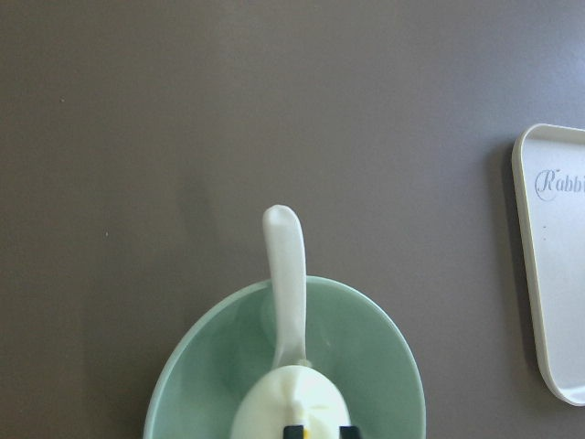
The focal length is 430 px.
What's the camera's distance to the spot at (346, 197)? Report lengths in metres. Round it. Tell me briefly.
0.28 meters from the camera.
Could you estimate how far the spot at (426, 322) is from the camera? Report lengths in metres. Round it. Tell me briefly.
I'd say 0.29 meters.
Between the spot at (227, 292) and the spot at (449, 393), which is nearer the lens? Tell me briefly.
Looks like the spot at (227, 292).
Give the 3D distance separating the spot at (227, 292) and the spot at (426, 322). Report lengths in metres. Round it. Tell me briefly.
Estimated: 0.14 meters.
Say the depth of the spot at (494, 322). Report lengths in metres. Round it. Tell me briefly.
0.31 meters from the camera.
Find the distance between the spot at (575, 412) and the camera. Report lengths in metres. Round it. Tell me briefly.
The depth is 0.33 meters.
